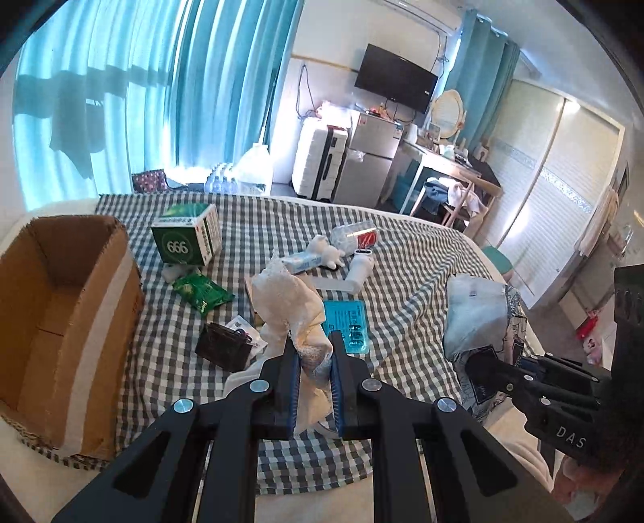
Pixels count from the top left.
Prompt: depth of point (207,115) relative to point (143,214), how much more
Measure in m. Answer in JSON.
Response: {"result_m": 1.1}

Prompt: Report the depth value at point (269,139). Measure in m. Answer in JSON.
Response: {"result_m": 1.8}

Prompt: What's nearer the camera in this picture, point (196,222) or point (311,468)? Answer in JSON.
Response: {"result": "point (311,468)"}

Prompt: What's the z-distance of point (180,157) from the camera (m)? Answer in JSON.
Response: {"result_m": 1.8}

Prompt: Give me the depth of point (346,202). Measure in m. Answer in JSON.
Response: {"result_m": 1.9}

